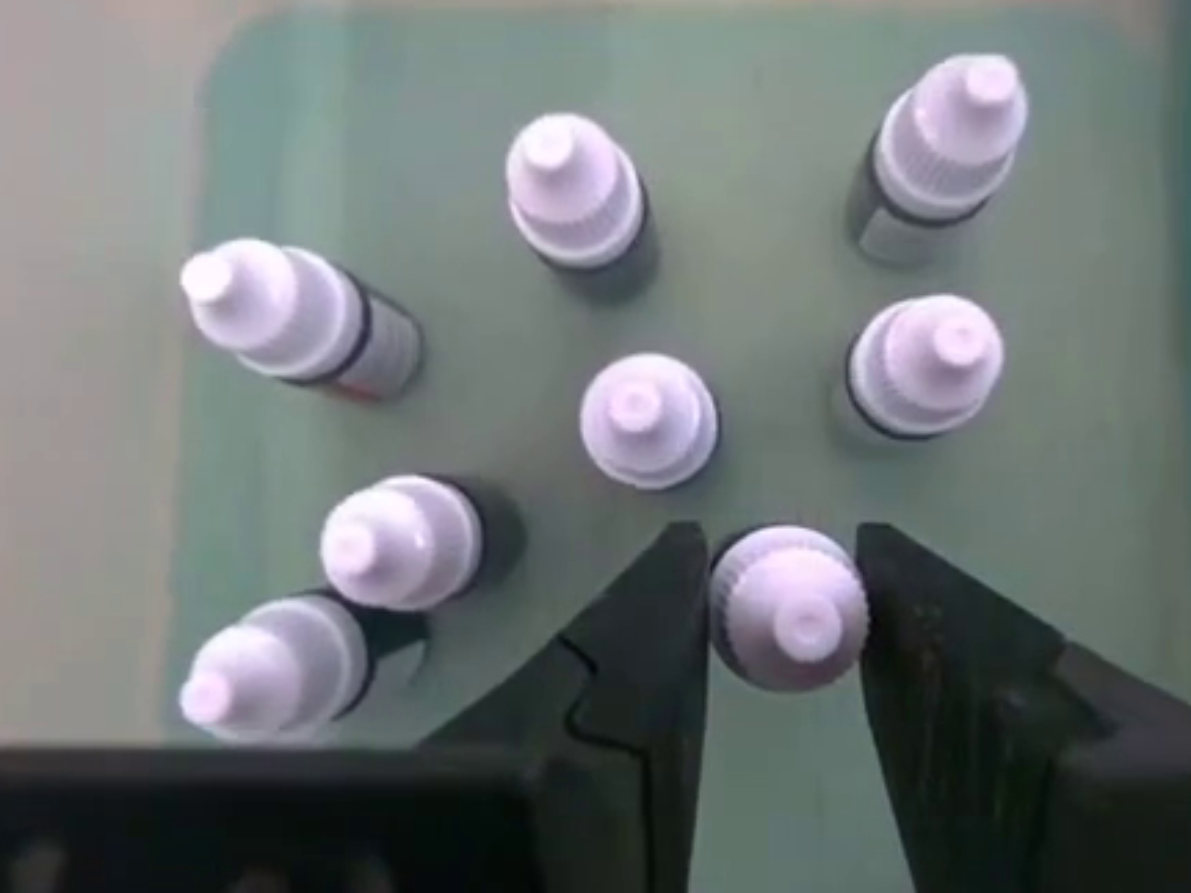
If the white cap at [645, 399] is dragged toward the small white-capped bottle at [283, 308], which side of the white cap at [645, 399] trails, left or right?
right

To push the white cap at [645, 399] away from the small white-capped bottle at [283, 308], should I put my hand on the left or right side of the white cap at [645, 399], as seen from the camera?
left

